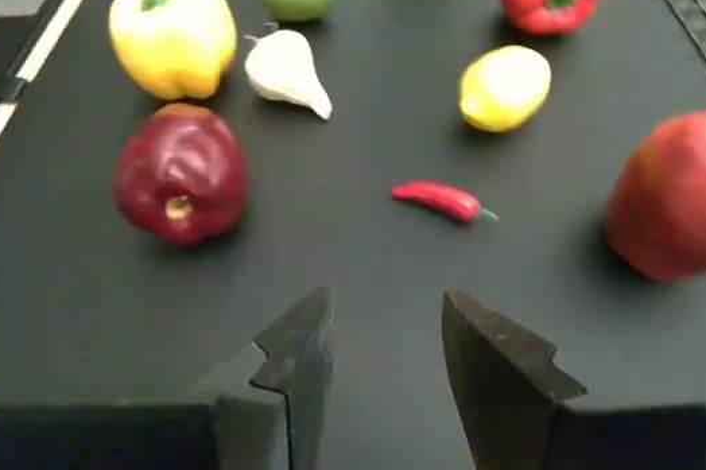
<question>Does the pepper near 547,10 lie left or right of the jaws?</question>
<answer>Right.</answer>
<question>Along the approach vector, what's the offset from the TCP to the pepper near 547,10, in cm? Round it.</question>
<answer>28 cm.</answer>
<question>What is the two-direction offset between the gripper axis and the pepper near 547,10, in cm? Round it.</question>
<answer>Right 14 cm / up 10 cm.</answer>
